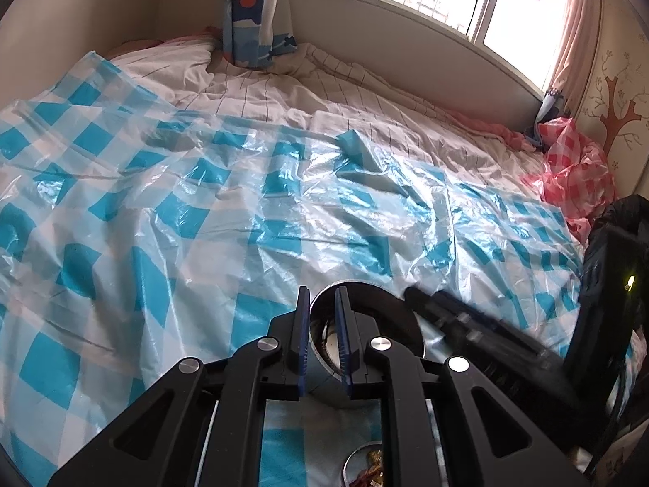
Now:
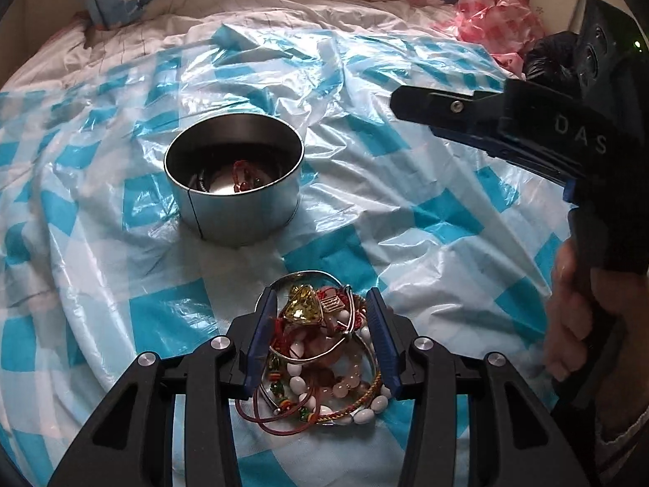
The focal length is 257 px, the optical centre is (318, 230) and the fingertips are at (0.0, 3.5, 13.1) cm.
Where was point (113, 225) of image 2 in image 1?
[216, 340]
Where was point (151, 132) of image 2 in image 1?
[271, 243]
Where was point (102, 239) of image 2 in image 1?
[201, 349]
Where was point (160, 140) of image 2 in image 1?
[281, 262]
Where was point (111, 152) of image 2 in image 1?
[222, 242]
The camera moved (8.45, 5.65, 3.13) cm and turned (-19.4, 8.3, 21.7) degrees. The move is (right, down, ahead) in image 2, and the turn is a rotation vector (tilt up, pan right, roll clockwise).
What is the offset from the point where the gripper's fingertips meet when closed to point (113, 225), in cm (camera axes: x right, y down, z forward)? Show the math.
In image 1: (216, 340)
Lens distortion: too large to triangulate
Depth by eye ≈ 15.5 cm
Right of the camera ≈ -16.3 cm
Down from the camera ≈ -0.4 cm
From the fingertips = (right, down, depth) - fingertips = (-16.3, -0.4, 15.5) - (0.0, 3.5, 13.1) = (-16.3, -3.9, 2.4) cm
Between the fingers? no
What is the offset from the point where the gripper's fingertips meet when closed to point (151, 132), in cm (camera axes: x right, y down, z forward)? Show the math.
In image 1: (271, 243)
Lens distortion: too large to triangulate
Depth by eye ≈ 21.6 cm
Right of the camera ≈ -17.8 cm
Down from the camera ≈ -10.5 cm
From the fingertips = (right, down, depth) - fingertips = (-17.8, -10.5, 21.6) - (0.0, 3.5, 13.1) = (-17.8, -14.0, 8.5) cm
Between the fingers? no
